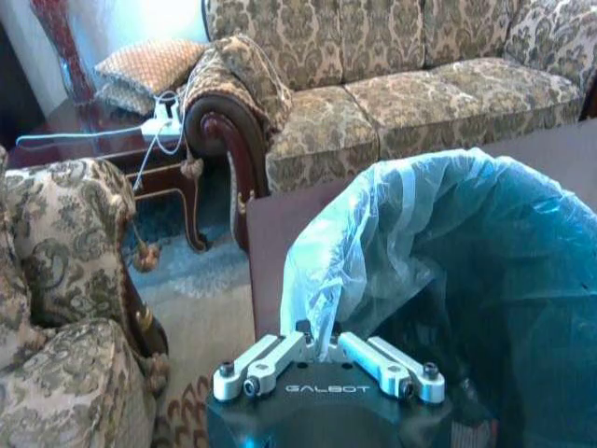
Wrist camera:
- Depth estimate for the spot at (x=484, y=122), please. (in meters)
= 1.41
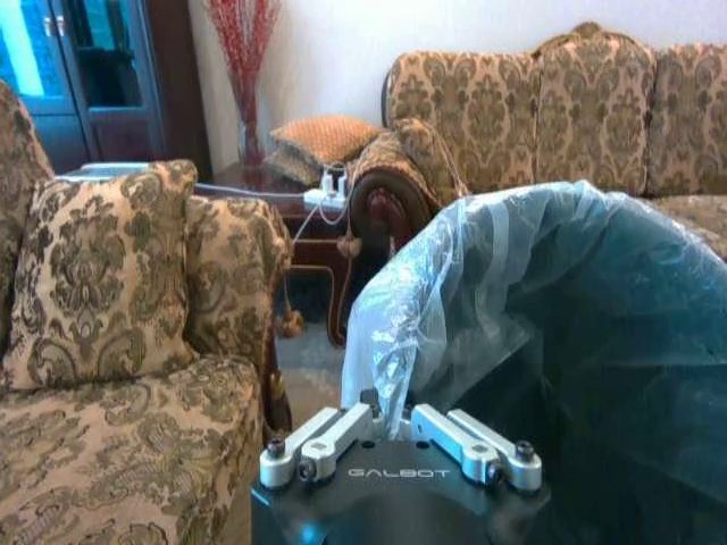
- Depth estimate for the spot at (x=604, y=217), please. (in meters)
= 0.21
